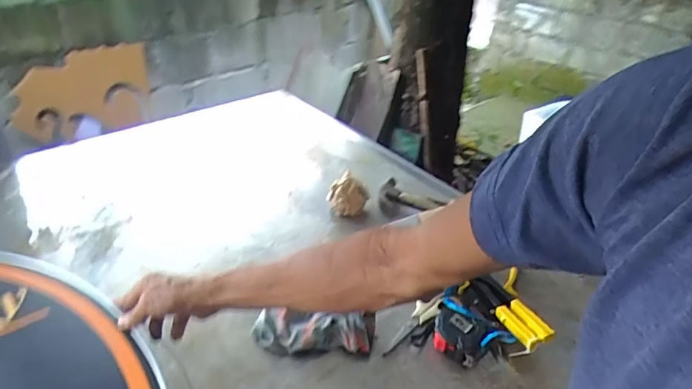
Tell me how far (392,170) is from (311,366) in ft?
2.163

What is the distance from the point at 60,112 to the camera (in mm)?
1886

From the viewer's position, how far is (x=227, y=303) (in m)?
0.560

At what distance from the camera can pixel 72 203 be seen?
54.38 inches

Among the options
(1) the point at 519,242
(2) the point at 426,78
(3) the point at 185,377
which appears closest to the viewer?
(1) the point at 519,242

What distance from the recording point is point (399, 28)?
218.2 cm

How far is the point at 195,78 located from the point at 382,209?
1.540m

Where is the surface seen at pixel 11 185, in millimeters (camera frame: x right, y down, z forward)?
(-833, -23, 1184)

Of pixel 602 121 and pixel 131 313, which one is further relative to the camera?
pixel 131 313

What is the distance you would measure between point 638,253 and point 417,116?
1.988 m

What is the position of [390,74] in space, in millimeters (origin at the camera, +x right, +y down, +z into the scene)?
(205, -555, 2200)

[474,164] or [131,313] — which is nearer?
[131,313]

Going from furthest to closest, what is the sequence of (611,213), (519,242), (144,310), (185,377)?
(185,377) → (144,310) → (519,242) → (611,213)

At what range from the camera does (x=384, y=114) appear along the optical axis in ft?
7.410

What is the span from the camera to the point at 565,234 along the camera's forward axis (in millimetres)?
314

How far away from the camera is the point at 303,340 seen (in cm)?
75.6

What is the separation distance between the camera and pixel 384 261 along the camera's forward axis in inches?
18.38

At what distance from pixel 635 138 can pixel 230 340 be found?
710 millimetres

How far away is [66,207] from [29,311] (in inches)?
34.13

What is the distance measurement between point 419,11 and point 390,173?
3.888 ft

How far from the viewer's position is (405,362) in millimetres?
749

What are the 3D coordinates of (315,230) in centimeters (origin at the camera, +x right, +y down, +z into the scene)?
(-6.6, 7.8, 103.6)

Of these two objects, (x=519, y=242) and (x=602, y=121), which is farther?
(x=519, y=242)
